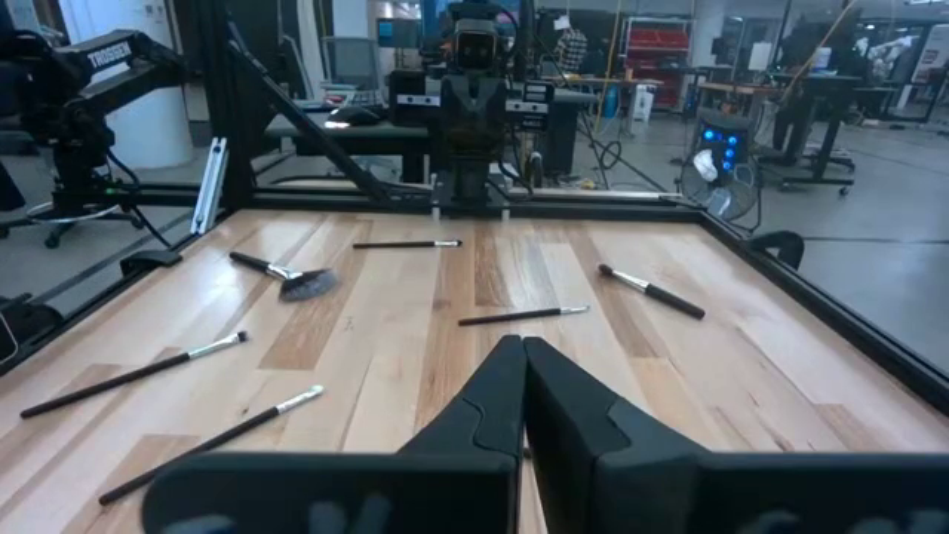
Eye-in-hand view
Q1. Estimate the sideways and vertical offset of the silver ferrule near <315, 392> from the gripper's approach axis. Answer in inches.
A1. left 5.3 inches; down 6.3 inches

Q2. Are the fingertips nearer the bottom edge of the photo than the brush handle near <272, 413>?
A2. no

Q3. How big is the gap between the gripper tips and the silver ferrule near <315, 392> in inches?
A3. 11.8 inches

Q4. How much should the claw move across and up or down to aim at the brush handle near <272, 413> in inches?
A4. left 6.2 inches; down 6.3 inches

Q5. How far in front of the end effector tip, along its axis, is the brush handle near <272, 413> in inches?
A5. 7.4 inches

